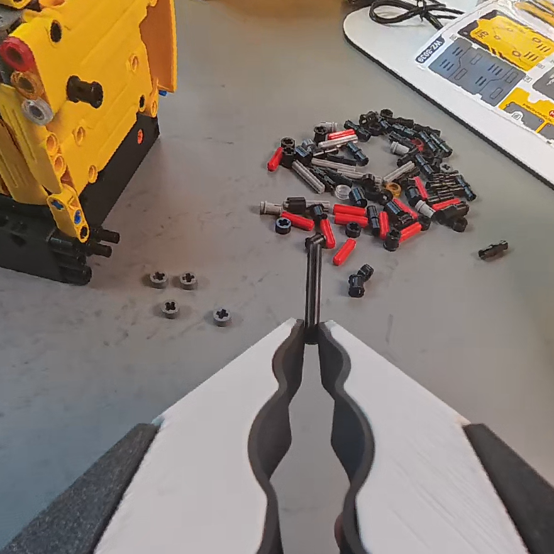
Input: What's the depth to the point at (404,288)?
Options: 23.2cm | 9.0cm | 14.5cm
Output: 23.2cm
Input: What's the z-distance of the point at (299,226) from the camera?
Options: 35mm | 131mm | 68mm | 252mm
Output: 252mm
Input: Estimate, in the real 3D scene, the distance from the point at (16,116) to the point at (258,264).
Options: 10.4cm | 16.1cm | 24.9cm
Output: 10.4cm
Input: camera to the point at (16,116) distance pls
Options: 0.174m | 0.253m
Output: 0.174m
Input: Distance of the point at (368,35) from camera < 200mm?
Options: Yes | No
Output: No
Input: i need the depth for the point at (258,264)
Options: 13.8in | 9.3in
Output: 9.3in
